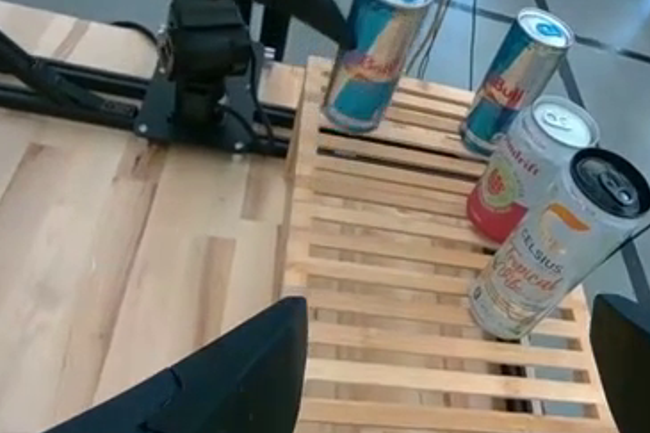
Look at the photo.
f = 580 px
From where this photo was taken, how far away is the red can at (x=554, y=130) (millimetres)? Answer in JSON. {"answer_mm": 419}
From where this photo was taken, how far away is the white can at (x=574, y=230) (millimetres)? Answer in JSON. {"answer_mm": 341}
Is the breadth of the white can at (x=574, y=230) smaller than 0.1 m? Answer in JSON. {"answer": true}
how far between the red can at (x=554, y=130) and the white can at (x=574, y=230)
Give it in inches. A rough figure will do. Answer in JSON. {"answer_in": 4}
